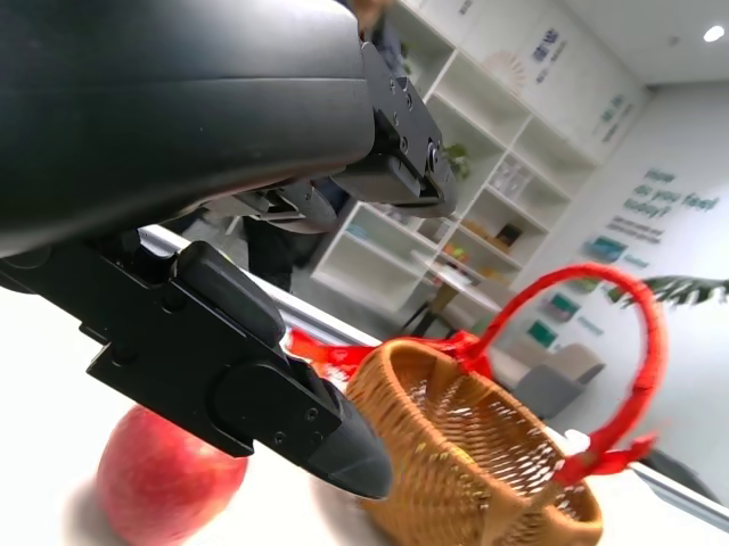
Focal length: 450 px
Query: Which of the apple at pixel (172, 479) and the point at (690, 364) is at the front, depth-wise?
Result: the apple at pixel (172, 479)
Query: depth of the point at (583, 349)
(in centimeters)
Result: approximately 274.5 cm
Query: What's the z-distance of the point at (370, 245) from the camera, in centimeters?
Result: approximately 391.6 cm
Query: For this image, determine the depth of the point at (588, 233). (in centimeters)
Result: approximately 362.0 cm
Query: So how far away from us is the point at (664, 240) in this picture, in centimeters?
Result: approximately 300.7 cm
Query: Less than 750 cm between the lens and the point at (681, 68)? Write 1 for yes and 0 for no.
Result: 1
